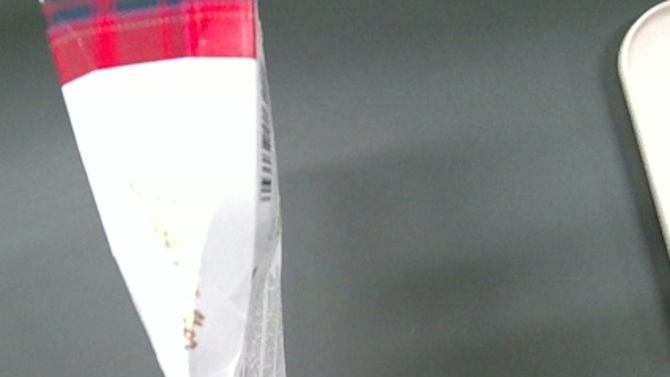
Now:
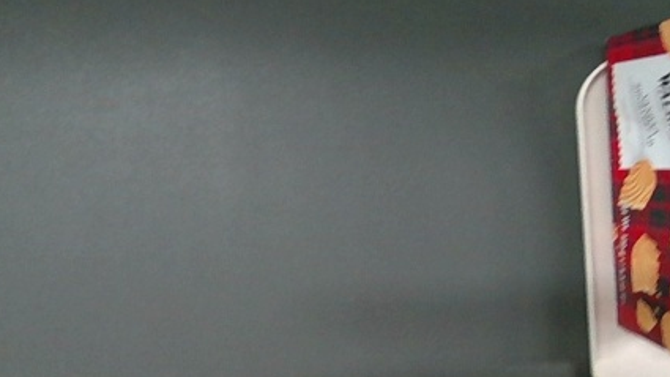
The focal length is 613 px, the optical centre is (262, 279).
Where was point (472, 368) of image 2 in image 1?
[561, 375]
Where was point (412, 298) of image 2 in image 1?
[479, 313]
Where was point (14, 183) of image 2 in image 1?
[24, 276]
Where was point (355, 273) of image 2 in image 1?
[411, 298]
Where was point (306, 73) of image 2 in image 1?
[314, 93]
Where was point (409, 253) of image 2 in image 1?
[466, 264]
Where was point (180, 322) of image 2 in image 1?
out of view
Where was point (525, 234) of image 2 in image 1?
[590, 217]
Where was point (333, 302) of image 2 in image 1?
[393, 334]
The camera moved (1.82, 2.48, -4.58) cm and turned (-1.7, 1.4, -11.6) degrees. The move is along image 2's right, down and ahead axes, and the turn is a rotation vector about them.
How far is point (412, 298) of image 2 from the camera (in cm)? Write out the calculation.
In image 1: (479, 313)
Lens distortion: small
With the camera's turn undone = (479, 313) rotated by (1.7, -1.4, 11.6) degrees = (453, 336)
Disparity in x = 453 - 412 = 41 px
Pixels from centre = 453 - 262 = 191 px
Depth = (focal length * move right - pixels from centre * move ahead) / disparity = (613 * 1.82 - 191 * (-4.58)) / 41 = (1115.66 - (-874.78)) / 41 = 1990.44 / 41 = 48.5 cm
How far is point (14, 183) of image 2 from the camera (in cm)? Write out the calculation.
In image 1: (24, 276)
Lens distortion: small
With the camera's turn undone = (24, 276) rotated by (1.7, -1.4, 11.6) degrees = (14, 208)
Disparity in y = 208 - 183 = 25 px
Pixels from centre = 208 - 279 = -71 px
Depth = (focal length * move down - pixels from centre * move ahead) / disparity = (613 * 2.48 - (-71) * (-4.58)) / 25 = (1520.24 - 325.18) / 25 = 1195.06 / 25 = 47.8 cm
